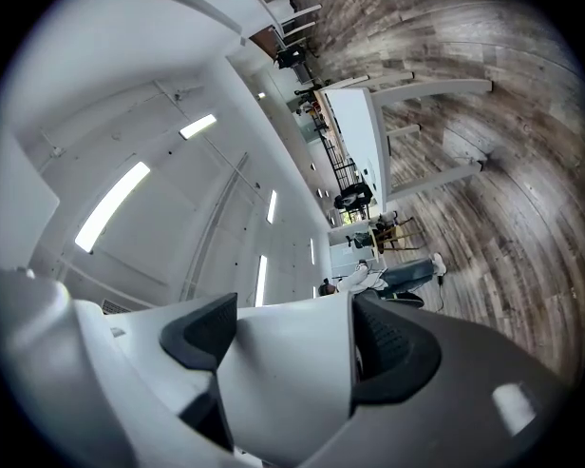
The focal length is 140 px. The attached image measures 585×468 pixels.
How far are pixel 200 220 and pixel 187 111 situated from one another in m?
2.573

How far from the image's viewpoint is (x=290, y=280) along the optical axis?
206.85 inches

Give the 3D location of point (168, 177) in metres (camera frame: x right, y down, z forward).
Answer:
(-2.108, -0.938, 1.905)

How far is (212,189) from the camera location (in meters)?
2.800

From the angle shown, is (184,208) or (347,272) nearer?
(184,208)

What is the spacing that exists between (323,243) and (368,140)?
6.581 meters

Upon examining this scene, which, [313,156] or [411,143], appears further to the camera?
[313,156]

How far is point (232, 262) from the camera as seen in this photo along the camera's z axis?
9.948 feet

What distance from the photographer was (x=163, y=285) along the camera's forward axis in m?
1.587

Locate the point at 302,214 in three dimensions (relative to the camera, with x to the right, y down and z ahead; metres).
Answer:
(0.458, -0.895, 6.554)

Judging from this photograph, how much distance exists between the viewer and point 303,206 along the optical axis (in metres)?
6.130

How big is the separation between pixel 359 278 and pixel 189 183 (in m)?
3.132

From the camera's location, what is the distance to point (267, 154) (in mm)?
4200

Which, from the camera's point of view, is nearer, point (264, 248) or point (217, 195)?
point (217, 195)

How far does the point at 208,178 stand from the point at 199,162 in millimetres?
400

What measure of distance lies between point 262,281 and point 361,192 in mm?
2674

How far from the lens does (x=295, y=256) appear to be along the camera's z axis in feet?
20.812

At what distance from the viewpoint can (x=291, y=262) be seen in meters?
5.650

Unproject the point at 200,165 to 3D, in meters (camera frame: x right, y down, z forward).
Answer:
(-1.957, -1.450, 2.586)

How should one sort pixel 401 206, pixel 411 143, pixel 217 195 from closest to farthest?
pixel 411 143 → pixel 401 206 → pixel 217 195

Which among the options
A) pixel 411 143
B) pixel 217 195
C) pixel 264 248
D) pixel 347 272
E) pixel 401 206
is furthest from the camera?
pixel 347 272

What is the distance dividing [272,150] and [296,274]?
4.766 meters

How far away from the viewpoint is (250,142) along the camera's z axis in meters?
3.848
